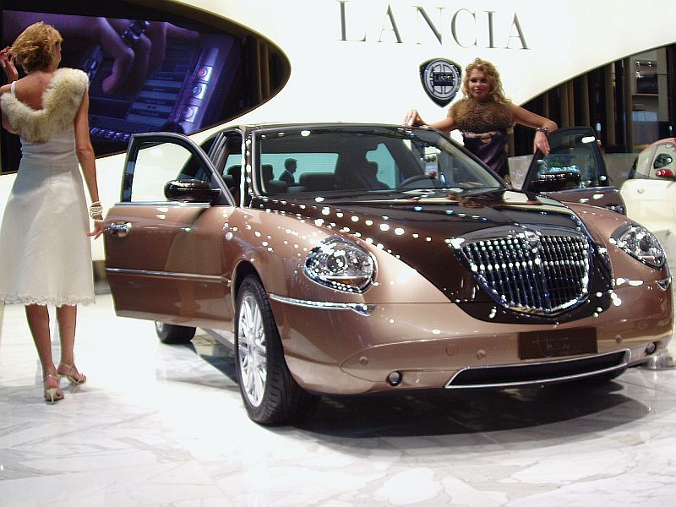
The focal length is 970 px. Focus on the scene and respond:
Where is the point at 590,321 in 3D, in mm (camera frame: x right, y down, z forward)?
(925, 249, 3572)

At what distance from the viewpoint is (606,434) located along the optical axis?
3.63 m

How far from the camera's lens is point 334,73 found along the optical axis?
9.96 m

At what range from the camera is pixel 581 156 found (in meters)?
5.59

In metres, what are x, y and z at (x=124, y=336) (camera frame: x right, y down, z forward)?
(-1.43, 0.56, 6.53)

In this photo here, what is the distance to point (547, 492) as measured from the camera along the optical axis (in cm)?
295

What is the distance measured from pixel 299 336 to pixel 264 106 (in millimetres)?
6571

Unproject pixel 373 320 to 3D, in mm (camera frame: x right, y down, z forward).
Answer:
(124, 231, 3350)

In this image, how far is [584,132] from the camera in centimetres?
566

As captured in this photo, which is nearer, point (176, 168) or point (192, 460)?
point (192, 460)

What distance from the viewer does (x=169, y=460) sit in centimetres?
348

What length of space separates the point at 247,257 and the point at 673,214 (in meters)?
6.78

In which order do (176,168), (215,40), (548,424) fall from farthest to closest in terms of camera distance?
1. (215,40)
2. (176,168)
3. (548,424)

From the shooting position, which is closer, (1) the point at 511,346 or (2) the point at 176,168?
(1) the point at 511,346

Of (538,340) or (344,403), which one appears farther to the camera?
(344,403)

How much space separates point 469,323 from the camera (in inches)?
133

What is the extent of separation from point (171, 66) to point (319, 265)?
6.38 meters

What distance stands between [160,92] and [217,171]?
16.4 ft

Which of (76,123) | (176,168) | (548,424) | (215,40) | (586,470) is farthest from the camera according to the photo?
(215,40)

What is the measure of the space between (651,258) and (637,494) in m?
1.28

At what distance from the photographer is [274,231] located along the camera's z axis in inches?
150

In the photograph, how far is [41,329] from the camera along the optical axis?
15.5ft

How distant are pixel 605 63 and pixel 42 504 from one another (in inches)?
387
